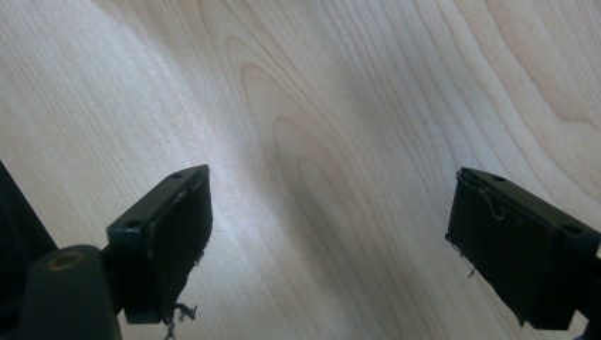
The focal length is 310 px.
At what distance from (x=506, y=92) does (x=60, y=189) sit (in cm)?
22.0

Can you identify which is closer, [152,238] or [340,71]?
[152,238]

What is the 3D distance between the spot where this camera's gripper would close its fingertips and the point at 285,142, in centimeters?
4.3

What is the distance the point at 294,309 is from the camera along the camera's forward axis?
0.502ft

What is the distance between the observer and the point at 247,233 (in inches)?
5.92

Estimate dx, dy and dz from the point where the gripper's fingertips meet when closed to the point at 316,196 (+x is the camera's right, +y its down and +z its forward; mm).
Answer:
(-1, 6, 37)

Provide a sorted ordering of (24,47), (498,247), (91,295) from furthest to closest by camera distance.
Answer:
(24,47), (498,247), (91,295)

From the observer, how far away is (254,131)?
0.483 ft

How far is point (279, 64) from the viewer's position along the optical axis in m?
0.145

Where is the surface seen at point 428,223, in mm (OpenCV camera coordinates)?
(63, 26, 151)

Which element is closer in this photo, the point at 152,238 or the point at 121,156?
the point at 152,238

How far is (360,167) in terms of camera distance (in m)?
0.149

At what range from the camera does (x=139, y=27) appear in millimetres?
144

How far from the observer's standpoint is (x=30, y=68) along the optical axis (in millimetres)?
145

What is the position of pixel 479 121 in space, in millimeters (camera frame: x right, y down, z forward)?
(86, -23, 147)

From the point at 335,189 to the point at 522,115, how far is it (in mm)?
97

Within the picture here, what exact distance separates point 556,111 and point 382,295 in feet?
0.403

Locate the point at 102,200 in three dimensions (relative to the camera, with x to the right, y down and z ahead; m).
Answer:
(-0.096, 0.015, 0.149)

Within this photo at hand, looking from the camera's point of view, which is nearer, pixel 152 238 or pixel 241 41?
pixel 152 238

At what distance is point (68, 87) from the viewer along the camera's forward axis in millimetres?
145

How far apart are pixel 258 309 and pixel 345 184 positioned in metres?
0.075

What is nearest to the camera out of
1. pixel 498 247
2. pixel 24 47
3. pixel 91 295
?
pixel 91 295

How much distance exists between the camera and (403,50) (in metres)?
0.145

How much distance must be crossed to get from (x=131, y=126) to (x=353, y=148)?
0.351 ft

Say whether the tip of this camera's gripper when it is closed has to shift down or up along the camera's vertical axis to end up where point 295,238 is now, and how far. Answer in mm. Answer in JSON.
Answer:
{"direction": "down", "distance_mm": 27}

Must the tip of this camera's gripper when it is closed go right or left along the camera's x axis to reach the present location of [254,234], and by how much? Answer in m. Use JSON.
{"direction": "left", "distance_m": 0.031}

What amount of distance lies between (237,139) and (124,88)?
5.9 centimetres
